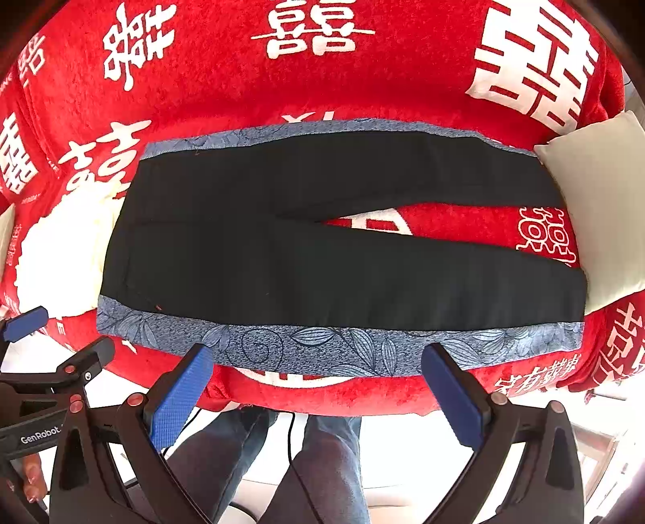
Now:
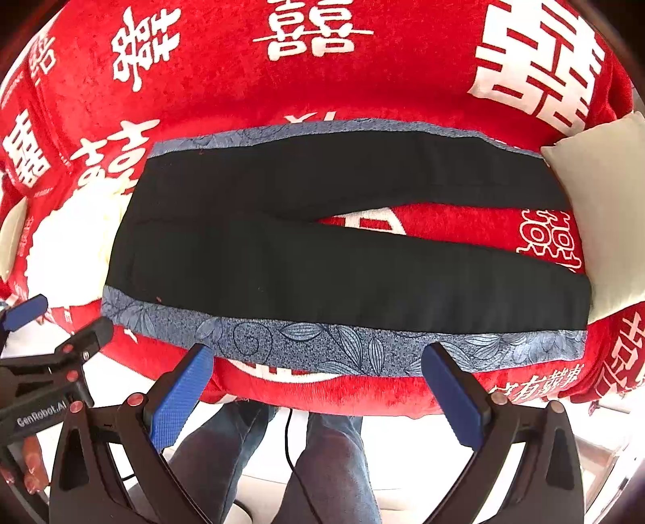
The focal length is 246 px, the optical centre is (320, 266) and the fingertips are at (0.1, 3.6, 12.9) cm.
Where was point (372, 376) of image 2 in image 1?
[385, 377]
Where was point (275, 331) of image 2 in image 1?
[286, 336]
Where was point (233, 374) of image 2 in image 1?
[241, 382]
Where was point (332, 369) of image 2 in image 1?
[346, 372]
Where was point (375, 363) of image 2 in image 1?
[388, 364]
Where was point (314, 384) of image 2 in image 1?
[326, 388]
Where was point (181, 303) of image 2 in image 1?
[183, 311]
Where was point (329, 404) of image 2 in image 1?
[340, 406]
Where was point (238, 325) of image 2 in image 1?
[247, 333]
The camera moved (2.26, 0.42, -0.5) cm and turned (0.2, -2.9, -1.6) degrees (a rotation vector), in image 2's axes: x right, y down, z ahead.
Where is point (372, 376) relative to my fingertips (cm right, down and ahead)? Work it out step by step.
In image 1: (385, 377)
Lens distortion: too large to triangulate
Depth by eye ≈ 25.0 cm
Right of the camera ≈ 5.8 cm
Down from the camera ≈ 12.3 cm
Offset = (right, down, depth) − fingertips = (5.8, 12.3, 25.0) − (0.1, 3.6, 12.9) = (5.7, 8.7, 12.1) cm
Between the fingers? no
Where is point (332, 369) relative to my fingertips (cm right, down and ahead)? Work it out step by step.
In image 1: (346, 372)
Lens distortion: small
With the camera's turn undone = (346, 372) rotated by (-0.2, 2.9, 1.6) degrees = (356, 375)
Parallax in x = 356 − 332 = 24 px
Pixels from centre = 356 − 320 = 36 px
Depth = (focal length × move right − pixels from centre × move ahead) / parallax = (246 × 2.26 − 36 × (-0.5)) / 24 = (555.96 − (-18)) / 24 = 573.96 / 24 = 23.9 cm
Right of the camera ≈ 1.3 cm
Down from the camera ≈ 10.7 cm
Offset = (right, down, depth) − fingertips = (1.3, 10.7, 23.9) − (0.1, 3.6, 12.9) = (1.2, 7.1, 11.0) cm
Between the fingers? no
